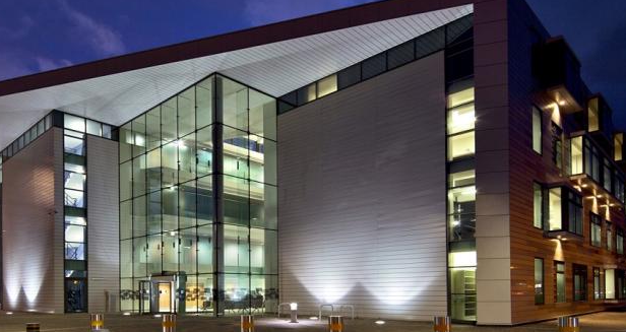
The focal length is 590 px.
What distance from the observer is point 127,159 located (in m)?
34.8

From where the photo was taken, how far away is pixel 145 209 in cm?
3272

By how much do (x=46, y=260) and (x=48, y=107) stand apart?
29.2ft

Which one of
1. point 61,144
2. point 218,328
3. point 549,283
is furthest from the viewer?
point 61,144

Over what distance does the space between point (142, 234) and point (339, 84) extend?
47.2 ft

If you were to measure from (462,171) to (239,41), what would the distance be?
10445 mm

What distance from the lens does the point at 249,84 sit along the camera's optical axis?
29.2m

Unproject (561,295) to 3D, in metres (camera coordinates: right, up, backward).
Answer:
(11.01, -5.80, -26.87)

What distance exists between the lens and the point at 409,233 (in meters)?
23.6

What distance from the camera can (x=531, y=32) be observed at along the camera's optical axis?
24041 millimetres

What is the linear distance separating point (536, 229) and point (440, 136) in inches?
206

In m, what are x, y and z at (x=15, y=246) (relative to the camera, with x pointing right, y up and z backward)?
(-19.49, -5.26, -36.96)

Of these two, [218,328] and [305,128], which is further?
[305,128]

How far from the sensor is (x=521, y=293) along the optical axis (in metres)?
21.2

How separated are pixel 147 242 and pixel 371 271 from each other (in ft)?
45.6

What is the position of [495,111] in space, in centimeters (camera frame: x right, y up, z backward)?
(632, 190, -2102)

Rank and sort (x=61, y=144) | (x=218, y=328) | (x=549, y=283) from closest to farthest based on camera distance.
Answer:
(x=218, y=328) < (x=549, y=283) < (x=61, y=144)

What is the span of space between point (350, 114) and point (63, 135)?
17.0 m

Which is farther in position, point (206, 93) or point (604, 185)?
point (604, 185)

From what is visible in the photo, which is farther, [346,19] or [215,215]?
[215,215]

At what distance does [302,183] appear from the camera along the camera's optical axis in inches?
1123

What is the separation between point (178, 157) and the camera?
1204 inches

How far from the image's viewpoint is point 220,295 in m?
27.4
